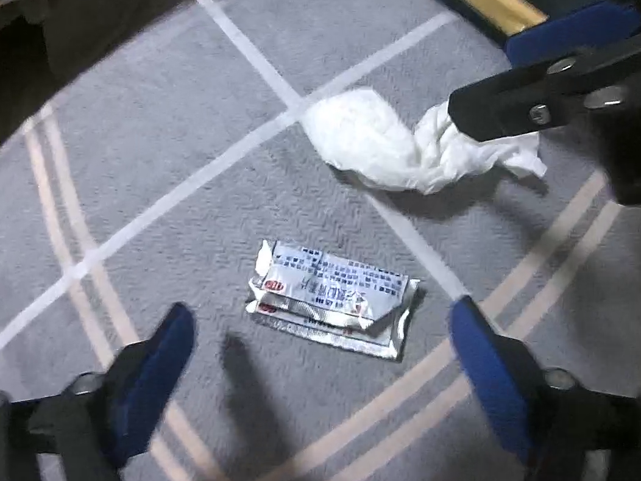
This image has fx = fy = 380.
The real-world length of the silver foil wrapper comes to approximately 6.0 centimeters.
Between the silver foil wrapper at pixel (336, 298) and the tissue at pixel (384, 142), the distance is 5.9 centimeters.
